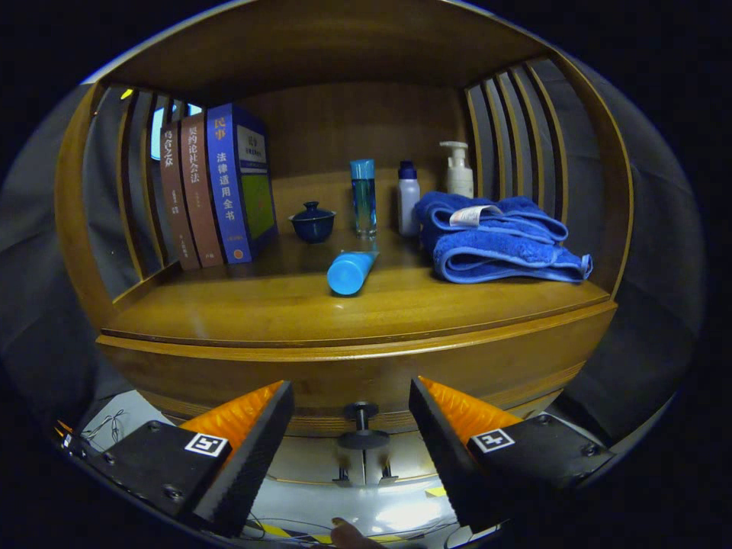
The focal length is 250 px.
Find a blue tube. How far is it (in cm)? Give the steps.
Pixel: (350, 271)
Endpoints: (331, 263), (365, 279)
Span in the image = √((365 - 331)² + (279 - 263)²) = 38 px
Physical span ≈ 3.0 cm
Distance = focal length · physical span / span in the image = 250 · 3.0 / 38 = 19.7 cm
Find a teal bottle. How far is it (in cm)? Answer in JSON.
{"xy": [363, 197], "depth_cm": 35.1}
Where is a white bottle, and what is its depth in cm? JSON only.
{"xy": [409, 198], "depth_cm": 34.3}
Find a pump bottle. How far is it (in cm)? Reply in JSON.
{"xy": [458, 171], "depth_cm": 33.2}
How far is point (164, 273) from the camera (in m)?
0.278
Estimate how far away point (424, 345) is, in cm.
14.1
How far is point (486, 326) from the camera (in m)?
0.146
